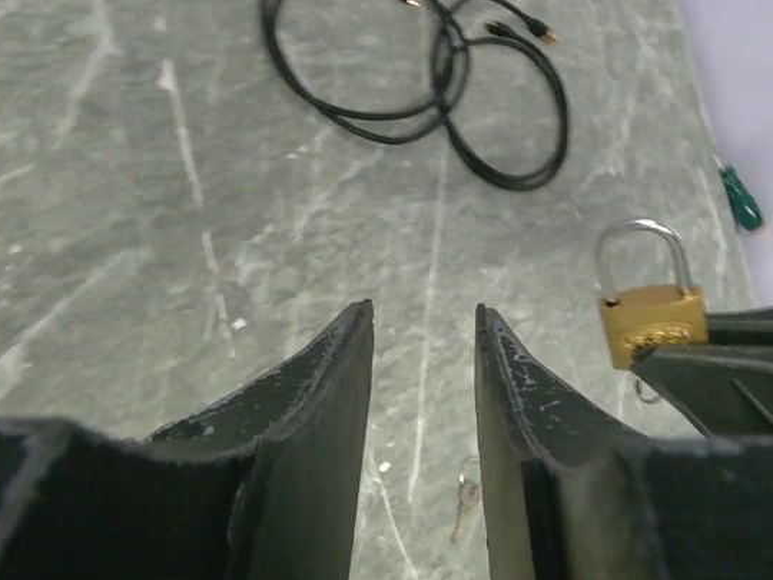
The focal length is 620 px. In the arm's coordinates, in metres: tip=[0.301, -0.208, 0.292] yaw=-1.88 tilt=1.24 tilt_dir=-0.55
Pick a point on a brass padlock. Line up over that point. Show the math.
Brass padlock: at (652, 315)
Spot straight below the gripper: (175, 376)
Offset right in the picture ~ 0.107 m
Offset up in the picture ~ 0.014 m
Picture right, in the arm's axes = (cos(yaw), sin(yaw)) = (cos(-1.88), sin(-1.88)) = (-0.304, -0.953)
Picture up, in the arm's axes = (-sin(yaw), cos(yaw)) = (0.953, -0.304)
Move = offset right * picture right + offset up * picture up = 0.107 * (-0.304, -0.953) + 0.014 * (0.953, -0.304) = (-0.019, -0.106) m
Target = tip + move = (0.301, -0.208) + (-0.019, -0.106) = (0.282, -0.314) m
Distance to move = sqrt((-0.019)**2 + (-0.106)**2) = 0.108 m
Lined up before moving (within 0.02 m)? 0.108 >= 0.02, so no
